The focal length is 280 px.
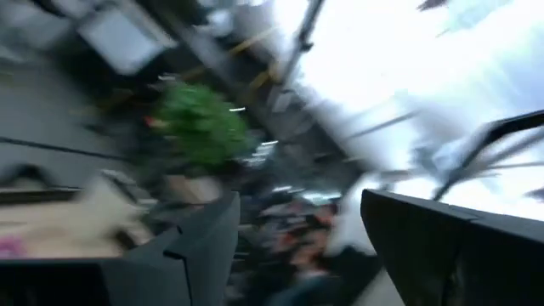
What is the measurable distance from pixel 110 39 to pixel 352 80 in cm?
286.0

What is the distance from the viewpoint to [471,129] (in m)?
2.574

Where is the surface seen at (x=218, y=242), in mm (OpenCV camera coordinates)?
(-16, 25, 79)

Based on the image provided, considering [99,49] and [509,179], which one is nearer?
[509,179]

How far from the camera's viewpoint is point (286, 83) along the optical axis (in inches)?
130.88

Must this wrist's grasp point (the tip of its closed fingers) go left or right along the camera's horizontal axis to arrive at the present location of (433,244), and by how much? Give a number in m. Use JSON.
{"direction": "right", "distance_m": 0.027}

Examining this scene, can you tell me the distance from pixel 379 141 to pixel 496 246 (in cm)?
335.0

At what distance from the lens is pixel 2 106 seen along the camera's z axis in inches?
84.57

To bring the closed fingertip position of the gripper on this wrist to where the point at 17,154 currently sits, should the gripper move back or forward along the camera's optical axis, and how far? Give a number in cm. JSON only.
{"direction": "forward", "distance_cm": 175.2}

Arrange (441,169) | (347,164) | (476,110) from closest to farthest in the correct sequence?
1. (476,110)
2. (441,169)
3. (347,164)

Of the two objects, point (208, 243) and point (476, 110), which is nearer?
point (208, 243)

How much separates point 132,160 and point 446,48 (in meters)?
3.367

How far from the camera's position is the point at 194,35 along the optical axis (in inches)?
130.67

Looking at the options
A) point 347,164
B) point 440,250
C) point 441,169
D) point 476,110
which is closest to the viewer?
point 440,250

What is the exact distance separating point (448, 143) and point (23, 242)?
318.1 cm

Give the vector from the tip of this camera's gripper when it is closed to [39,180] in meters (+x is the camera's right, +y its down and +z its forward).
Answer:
(-0.536, 0.037, 0.500)

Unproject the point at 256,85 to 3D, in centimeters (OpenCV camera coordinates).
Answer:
(-21.8, -84.9, 333.1)

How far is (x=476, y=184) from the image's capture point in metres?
2.612

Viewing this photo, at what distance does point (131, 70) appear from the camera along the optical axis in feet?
10.621

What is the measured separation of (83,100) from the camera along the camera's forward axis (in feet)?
10.416

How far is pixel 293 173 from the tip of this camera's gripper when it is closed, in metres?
3.135

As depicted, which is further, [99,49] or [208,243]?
[99,49]

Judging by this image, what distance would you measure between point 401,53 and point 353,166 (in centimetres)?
135.2

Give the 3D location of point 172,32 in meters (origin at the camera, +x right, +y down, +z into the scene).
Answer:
(-1.235, -1.485, 3.303)

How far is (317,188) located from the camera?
3239mm

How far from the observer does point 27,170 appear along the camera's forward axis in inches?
23.97

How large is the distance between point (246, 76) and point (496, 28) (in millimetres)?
2393
